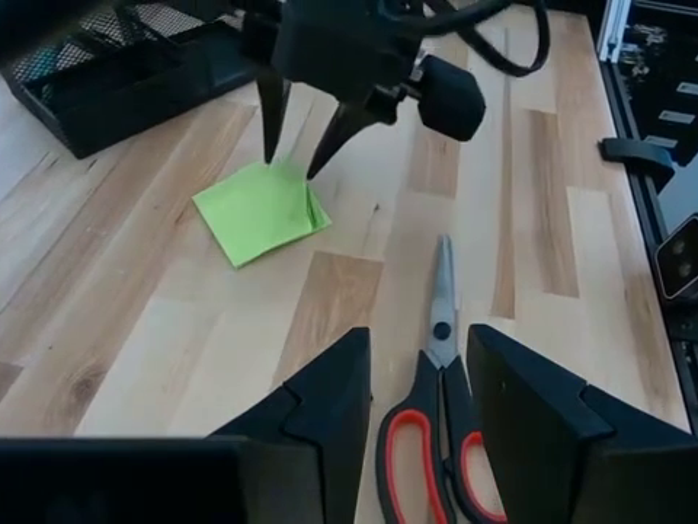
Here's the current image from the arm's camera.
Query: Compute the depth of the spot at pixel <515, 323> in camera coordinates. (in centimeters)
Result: Somewhere near 29.1 cm.
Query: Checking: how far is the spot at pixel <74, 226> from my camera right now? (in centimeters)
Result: The depth is 32.8 cm.
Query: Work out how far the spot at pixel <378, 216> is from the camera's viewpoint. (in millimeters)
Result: The depth is 346 mm.
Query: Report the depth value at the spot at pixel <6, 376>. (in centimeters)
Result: I'd estimate 26.1 cm.
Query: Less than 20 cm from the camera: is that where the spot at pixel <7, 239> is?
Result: no
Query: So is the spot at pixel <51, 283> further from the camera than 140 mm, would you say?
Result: yes
